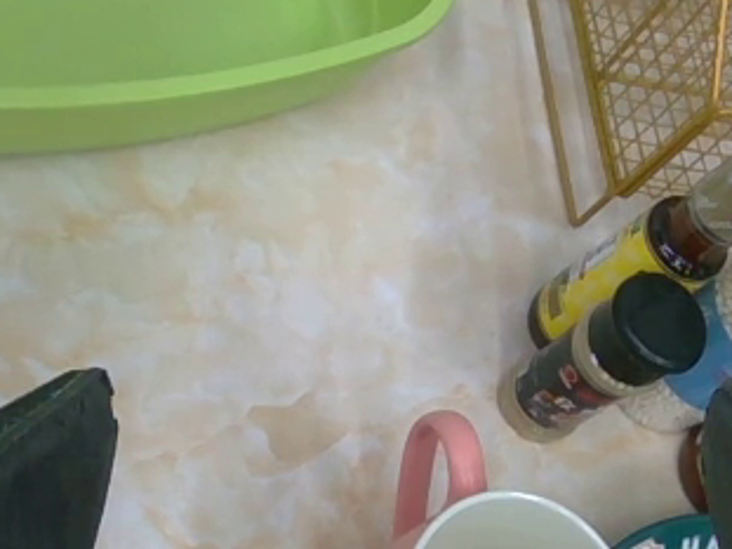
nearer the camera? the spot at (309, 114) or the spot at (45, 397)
The spot at (45, 397)

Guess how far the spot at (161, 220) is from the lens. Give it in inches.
Approximately 17.5 in

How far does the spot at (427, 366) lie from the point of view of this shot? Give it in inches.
Approximately 18.0 in

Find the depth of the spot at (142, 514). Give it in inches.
Approximately 15.5 in

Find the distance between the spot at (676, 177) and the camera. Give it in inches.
Approximately 21.6 in

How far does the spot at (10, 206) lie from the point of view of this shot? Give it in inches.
Approximately 16.8 in

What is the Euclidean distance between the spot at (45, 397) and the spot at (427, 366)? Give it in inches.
Approximately 13.1 in

